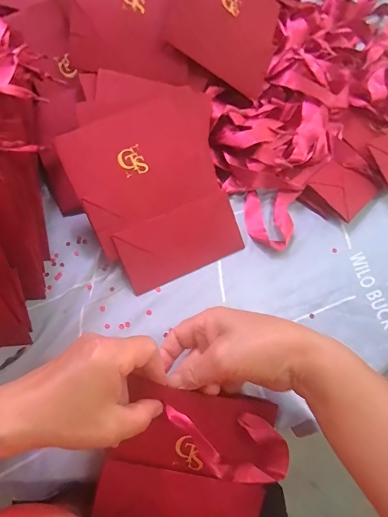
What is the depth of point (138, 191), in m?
0.361
